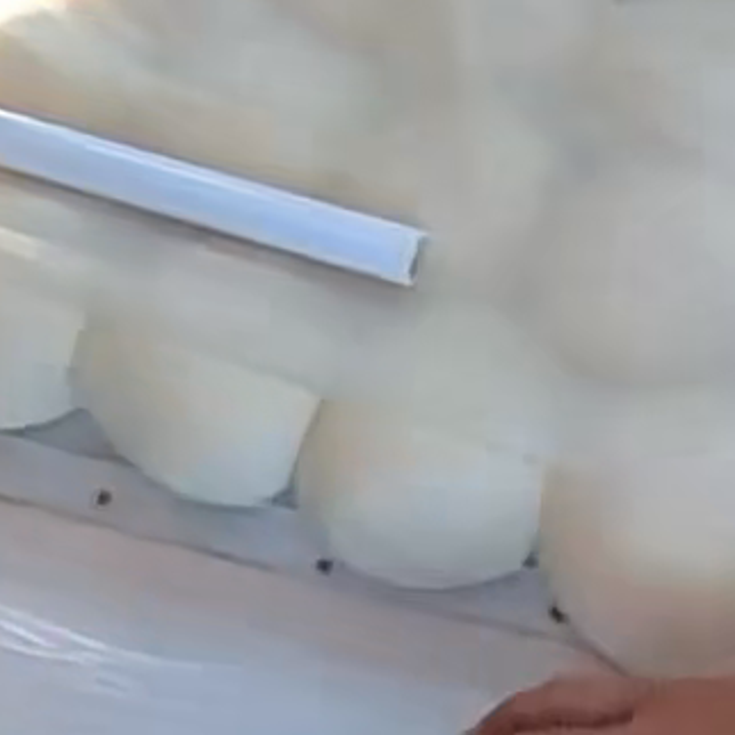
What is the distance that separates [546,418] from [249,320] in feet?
0.375

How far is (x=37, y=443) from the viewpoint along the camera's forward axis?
23.30 inches

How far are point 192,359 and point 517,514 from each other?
13.2cm

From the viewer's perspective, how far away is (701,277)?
550 mm

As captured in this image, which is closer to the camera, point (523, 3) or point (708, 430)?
point (708, 430)

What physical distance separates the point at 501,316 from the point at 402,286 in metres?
0.039

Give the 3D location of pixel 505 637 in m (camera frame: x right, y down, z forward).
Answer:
(0.052, 0.101, 0.552)

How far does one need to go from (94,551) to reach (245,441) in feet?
0.258

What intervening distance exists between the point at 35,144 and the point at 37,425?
0.110 metres

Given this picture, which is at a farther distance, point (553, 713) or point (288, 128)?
point (288, 128)

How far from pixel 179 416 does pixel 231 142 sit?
0.114m

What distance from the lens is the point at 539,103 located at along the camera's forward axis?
586mm

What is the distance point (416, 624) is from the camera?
1.822ft

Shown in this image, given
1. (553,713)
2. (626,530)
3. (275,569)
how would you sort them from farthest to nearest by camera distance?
(275,569), (626,530), (553,713)

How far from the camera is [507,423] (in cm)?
52.0

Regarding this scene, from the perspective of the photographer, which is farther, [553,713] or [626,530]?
[626,530]

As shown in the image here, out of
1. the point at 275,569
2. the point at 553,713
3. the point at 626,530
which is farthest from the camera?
the point at 275,569

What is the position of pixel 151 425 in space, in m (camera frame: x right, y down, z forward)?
(-0.081, 0.021, 0.564)

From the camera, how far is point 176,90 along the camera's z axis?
23.44 inches

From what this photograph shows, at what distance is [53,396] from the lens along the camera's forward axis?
0.582 m

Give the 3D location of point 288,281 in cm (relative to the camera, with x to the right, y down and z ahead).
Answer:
(-2.9, -3.3, 55.2)

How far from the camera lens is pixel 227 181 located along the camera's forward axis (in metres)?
0.563

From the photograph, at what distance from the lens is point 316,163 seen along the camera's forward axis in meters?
0.578
